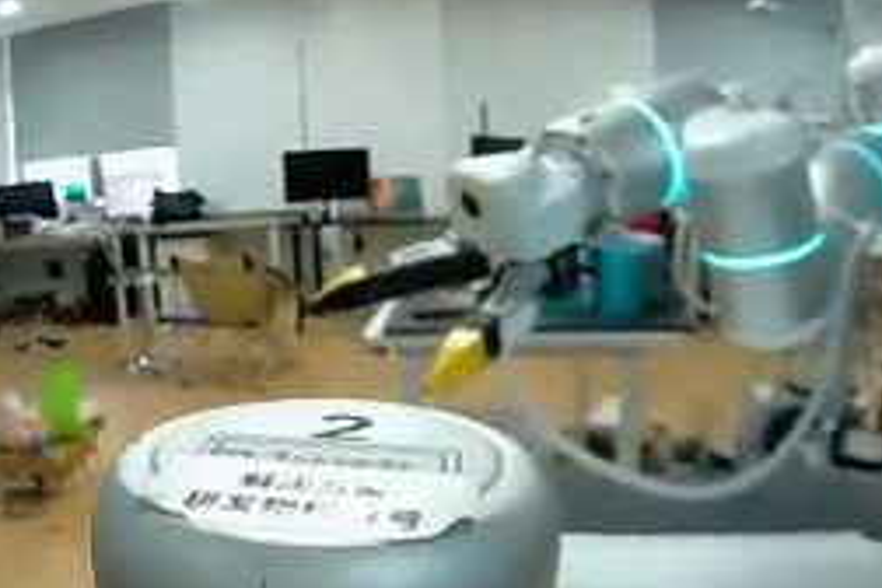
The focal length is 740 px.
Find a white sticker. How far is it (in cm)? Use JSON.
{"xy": [309, 502], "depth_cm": 7.0}
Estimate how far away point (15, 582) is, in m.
1.988
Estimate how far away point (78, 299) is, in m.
5.326
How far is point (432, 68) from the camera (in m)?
4.919
